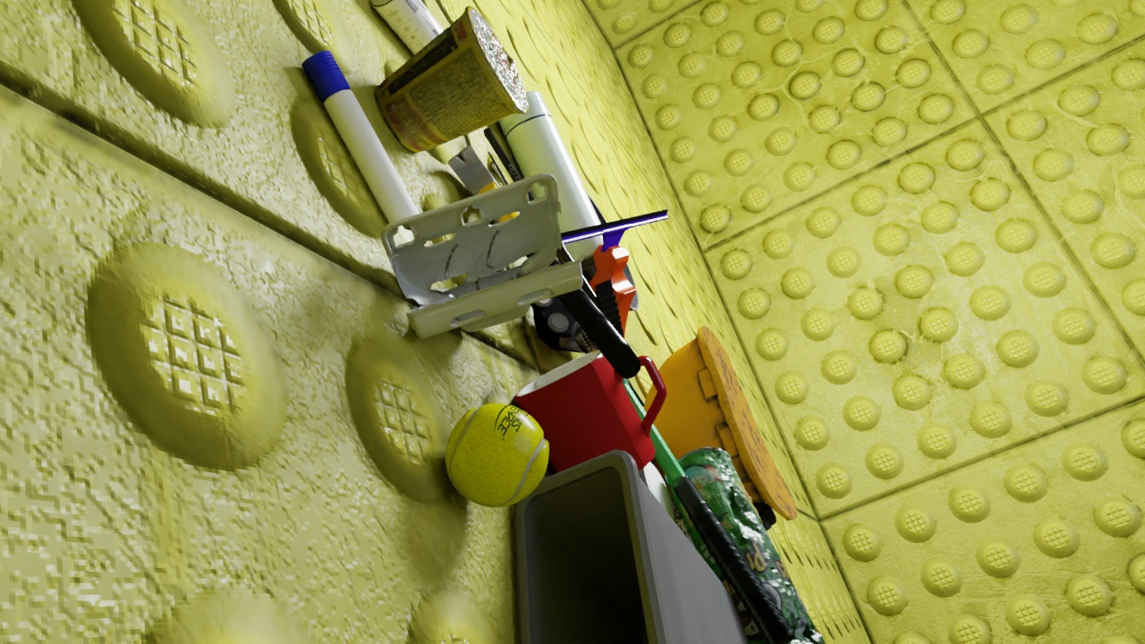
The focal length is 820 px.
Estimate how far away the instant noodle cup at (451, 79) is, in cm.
71.4
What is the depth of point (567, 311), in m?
0.69
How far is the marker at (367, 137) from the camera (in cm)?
60.5
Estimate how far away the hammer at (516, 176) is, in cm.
78.9
